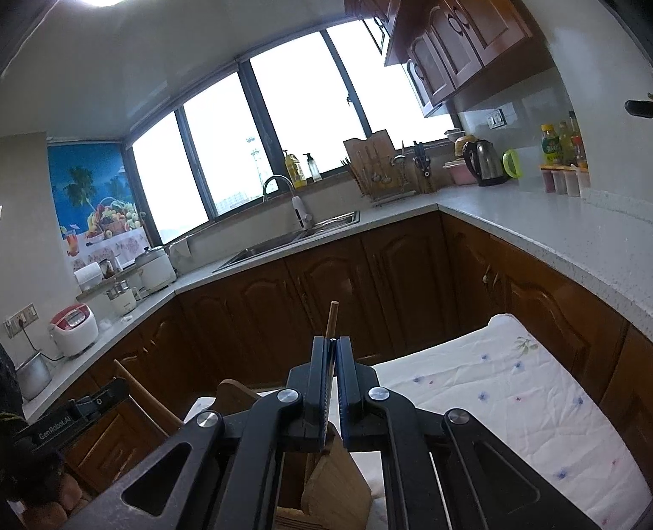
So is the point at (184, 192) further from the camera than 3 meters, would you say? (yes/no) no
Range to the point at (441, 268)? 1.1 meters
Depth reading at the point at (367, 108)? 1.6 meters
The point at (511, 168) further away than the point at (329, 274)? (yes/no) no
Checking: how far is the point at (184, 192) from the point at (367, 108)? 1.6 meters
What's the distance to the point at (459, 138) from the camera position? 1.3 meters
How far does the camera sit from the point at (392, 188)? 1.4 meters
